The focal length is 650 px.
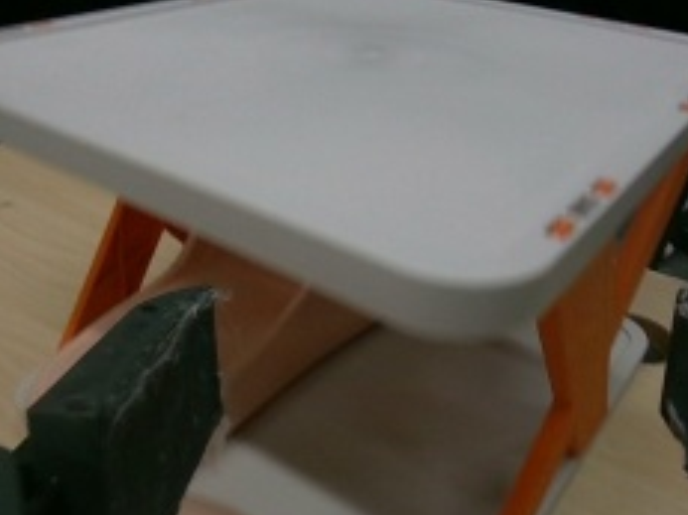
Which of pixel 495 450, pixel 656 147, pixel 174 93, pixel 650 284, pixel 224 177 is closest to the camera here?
pixel 224 177

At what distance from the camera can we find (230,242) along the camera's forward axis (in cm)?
14.6

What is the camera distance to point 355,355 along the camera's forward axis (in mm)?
348

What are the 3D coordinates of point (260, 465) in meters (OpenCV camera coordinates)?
(-0.036, 0.092, 0.283)

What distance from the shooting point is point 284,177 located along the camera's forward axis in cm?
15.1

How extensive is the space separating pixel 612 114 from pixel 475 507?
0.164 metres

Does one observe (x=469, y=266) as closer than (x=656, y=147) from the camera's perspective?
Yes

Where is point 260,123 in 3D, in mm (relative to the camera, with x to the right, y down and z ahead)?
(-23, -37, 181)

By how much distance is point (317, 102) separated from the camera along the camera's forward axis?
0.200 meters

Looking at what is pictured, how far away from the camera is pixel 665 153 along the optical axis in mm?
181

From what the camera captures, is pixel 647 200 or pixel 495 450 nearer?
pixel 647 200

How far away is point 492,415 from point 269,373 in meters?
0.110

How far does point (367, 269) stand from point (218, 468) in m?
0.192

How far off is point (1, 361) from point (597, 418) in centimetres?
30.6

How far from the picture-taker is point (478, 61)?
0.817 feet

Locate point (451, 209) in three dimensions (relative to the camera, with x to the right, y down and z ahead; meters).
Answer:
(0.023, -0.010, 0.140)

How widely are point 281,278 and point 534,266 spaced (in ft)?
0.815

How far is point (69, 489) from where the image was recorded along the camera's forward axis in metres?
0.065

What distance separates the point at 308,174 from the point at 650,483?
0.236 meters

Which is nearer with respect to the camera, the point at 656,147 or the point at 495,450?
the point at 656,147

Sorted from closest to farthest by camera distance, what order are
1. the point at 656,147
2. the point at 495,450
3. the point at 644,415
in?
the point at 656,147, the point at 495,450, the point at 644,415

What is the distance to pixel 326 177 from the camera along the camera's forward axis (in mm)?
152

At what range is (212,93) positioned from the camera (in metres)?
0.204
